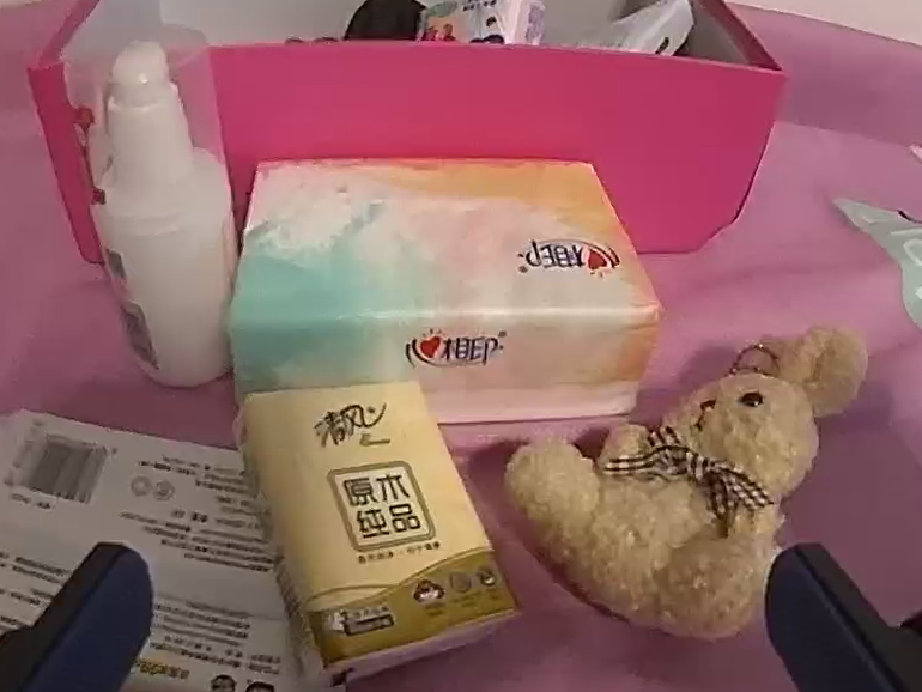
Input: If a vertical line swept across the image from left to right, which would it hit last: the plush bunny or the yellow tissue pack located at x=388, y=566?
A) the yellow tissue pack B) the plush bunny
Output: B
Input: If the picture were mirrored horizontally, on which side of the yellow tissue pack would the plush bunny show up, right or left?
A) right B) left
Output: B
